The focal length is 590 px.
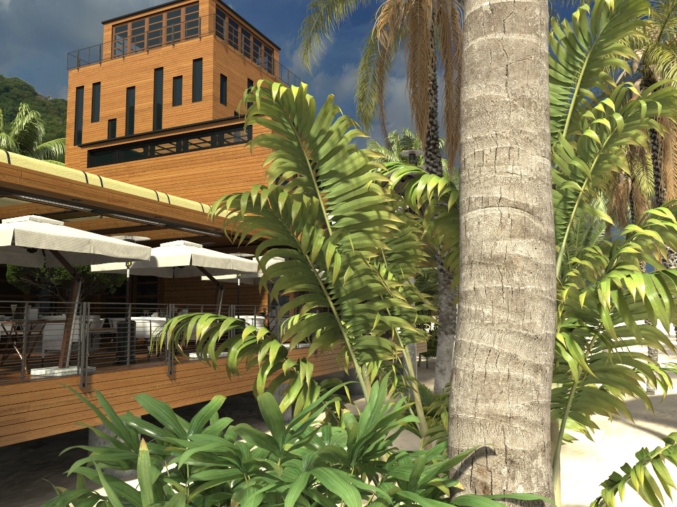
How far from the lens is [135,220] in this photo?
13300 millimetres

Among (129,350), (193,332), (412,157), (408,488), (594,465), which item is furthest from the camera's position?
(412,157)

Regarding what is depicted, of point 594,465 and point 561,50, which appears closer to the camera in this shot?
point 561,50

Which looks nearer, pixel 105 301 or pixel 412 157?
pixel 412 157

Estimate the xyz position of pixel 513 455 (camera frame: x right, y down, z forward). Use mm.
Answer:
(664, 811, 2224)

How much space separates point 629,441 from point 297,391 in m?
11.2

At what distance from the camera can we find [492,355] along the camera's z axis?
231cm

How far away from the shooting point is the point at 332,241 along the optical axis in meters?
3.57

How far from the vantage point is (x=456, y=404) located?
238cm

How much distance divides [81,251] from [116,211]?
4285mm

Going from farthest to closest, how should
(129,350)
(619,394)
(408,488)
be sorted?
(129,350) → (619,394) → (408,488)

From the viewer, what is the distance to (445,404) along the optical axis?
603cm

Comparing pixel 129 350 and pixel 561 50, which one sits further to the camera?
pixel 129 350

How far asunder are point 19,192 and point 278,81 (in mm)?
27192

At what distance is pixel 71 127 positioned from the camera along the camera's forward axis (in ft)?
109

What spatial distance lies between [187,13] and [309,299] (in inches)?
1280

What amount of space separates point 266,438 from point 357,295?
5.08ft

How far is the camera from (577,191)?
425cm

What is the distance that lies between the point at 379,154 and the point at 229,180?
15404mm

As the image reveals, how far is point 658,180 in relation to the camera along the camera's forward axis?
11.7 m

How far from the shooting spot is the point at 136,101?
31.5 metres

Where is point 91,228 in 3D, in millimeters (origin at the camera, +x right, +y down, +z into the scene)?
(-6277, -362, 14900)

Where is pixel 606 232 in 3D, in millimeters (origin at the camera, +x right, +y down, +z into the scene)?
(9136, -351, 19976)
